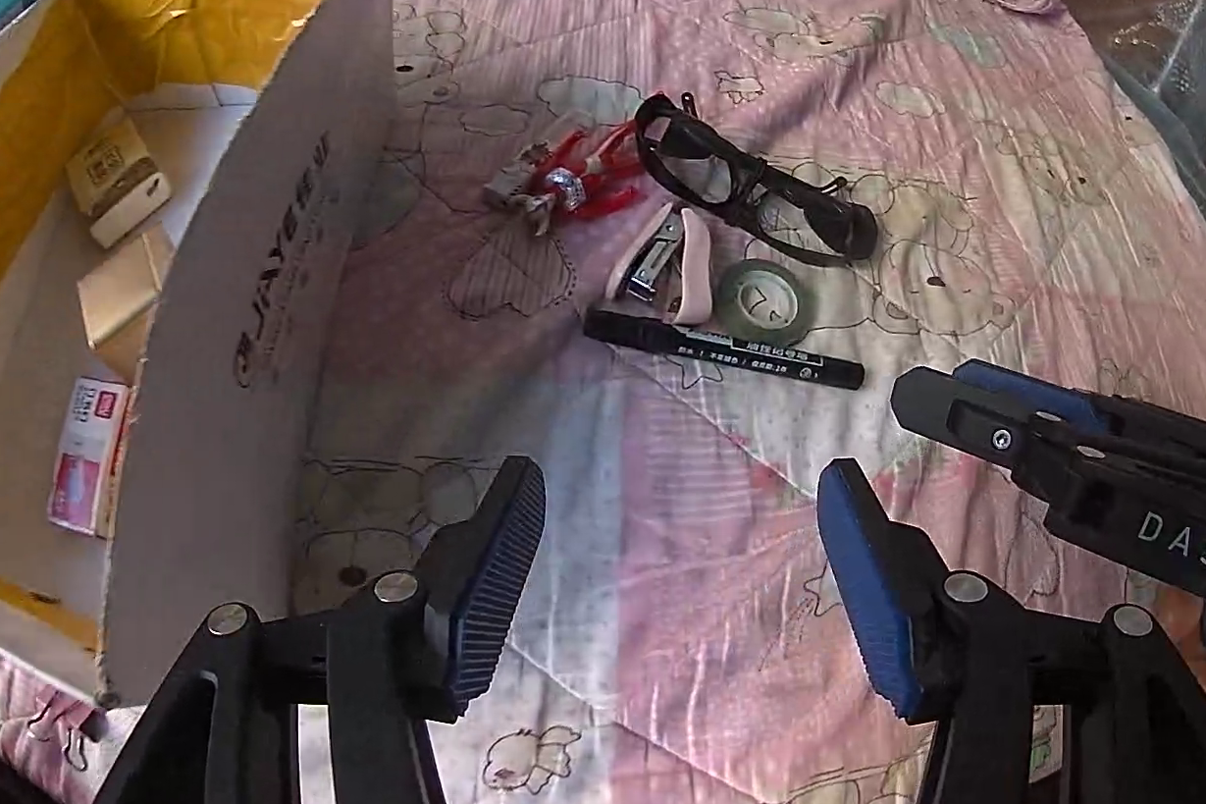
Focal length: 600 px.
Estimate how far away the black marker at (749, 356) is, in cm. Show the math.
Real size ≈ 13.6 cm
Edge pixels: (583, 321), (863, 380)
Apparent size = √((863 − 583)² + (380 − 321)²) = 286 px
Distance = focal length × real size ÷ apparent size = 600 × 13.6 ÷ 286 = 28.5 cm
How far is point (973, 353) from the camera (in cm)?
31.9
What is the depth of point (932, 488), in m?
0.27
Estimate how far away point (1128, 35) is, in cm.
70.4
